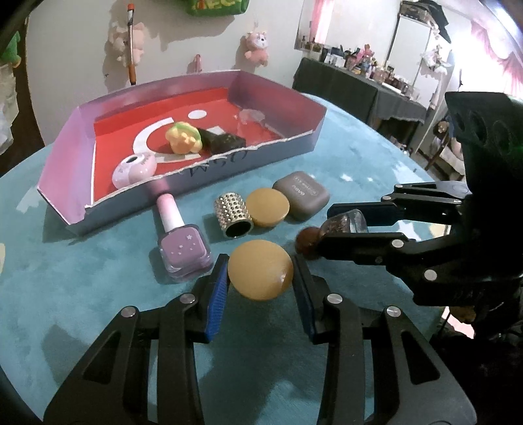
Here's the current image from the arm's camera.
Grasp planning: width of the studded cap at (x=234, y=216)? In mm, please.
24 millimetres.
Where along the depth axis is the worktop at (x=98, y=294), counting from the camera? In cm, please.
10.9 centimetres.
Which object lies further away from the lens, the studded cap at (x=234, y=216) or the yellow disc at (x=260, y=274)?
The studded cap.
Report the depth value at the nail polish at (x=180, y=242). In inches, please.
5.3 inches.
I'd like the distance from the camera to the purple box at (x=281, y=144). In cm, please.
21.1 centimetres.
